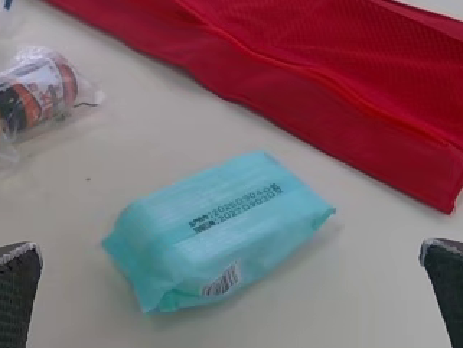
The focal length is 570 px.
Find the true width of the teal packet seen at column 205, row 237. In cm, please. Tell me briefly.

Just about 5.0 cm.

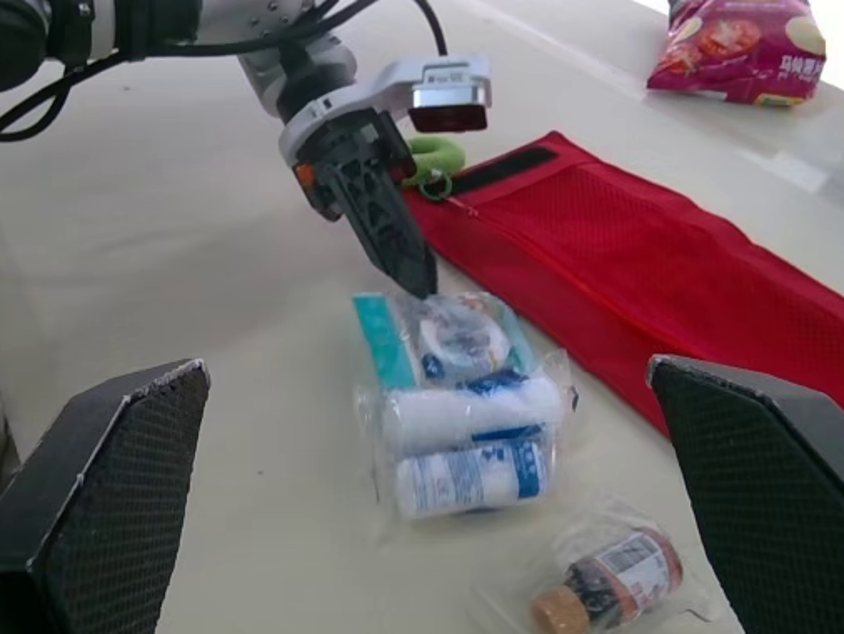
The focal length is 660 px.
Find the true width of the white bandage roll seen at column 422, row 421. In cm, please. Tell me briefly.

Just about 2.6 cm.

